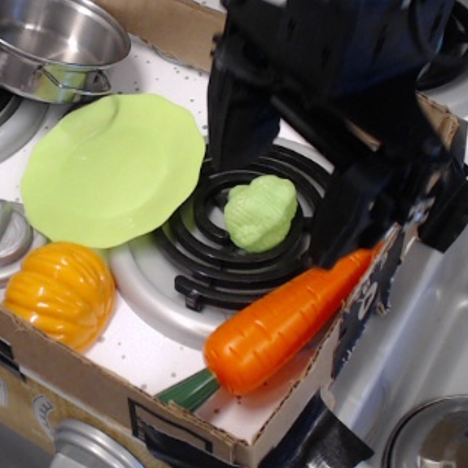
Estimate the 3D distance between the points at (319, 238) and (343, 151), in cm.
3.1
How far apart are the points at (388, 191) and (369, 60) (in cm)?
4.0
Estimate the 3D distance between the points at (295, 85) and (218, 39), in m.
0.053
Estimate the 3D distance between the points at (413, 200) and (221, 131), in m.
0.081
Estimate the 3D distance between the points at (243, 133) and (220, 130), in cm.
1.1
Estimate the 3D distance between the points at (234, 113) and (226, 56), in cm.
2.3
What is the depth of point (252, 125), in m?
0.340
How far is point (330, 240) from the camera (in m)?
0.296
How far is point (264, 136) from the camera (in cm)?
34.8
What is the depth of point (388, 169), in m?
0.275
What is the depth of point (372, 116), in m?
0.276
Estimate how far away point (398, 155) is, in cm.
26.6
